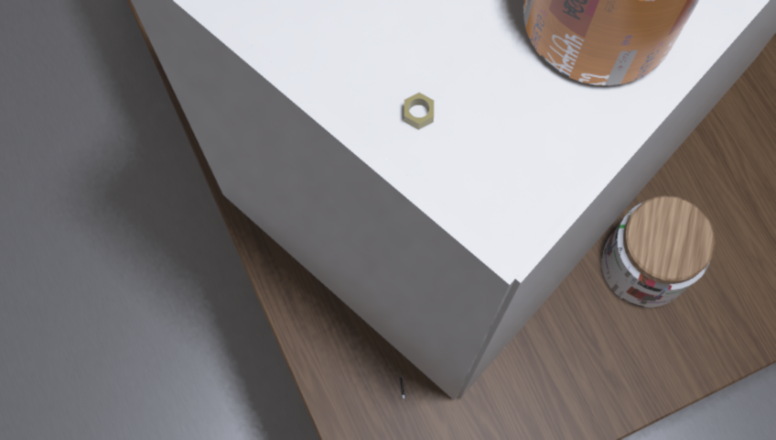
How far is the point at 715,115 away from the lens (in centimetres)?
100.2

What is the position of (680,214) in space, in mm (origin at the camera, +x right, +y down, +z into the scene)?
(259, -4, 869)

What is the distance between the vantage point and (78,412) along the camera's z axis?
1.516 meters

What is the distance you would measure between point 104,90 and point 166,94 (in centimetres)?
10.6

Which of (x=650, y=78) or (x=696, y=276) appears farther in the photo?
(x=696, y=276)

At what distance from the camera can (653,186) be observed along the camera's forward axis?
97.8cm

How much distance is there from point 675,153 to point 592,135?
49.9 cm

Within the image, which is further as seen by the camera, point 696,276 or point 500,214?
point 696,276

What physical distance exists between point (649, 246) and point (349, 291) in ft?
0.876

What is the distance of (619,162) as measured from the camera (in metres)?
0.520

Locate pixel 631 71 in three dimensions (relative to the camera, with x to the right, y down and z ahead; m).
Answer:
(0.128, -0.078, 0.514)

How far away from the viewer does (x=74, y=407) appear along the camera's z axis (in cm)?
151.8

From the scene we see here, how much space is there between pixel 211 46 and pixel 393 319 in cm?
33.1

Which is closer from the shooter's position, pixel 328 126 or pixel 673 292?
pixel 328 126

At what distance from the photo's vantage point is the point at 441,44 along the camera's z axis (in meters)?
0.542

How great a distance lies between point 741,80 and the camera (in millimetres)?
1015

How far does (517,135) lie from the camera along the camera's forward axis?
52.5 centimetres

